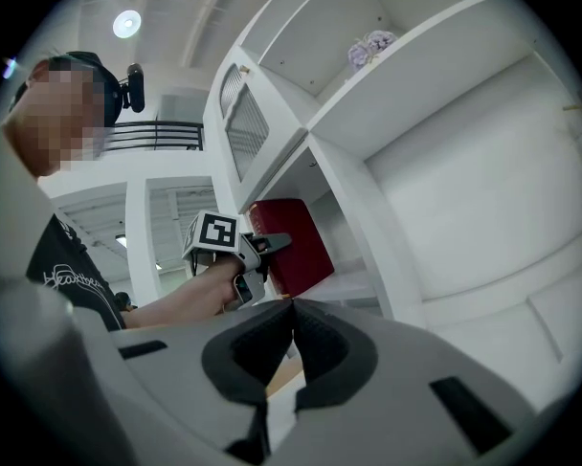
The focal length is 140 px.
Query: Give the depth of the surface at (324,256) relative to the camera.
Result: 365 millimeters
Query: Give the depth of the surface at (219,176) relative to the camera.
Result: 1301 millimeters
Query: Give the depth of the book @ (297,244) relative to the camera.
Result: 331 millimeters
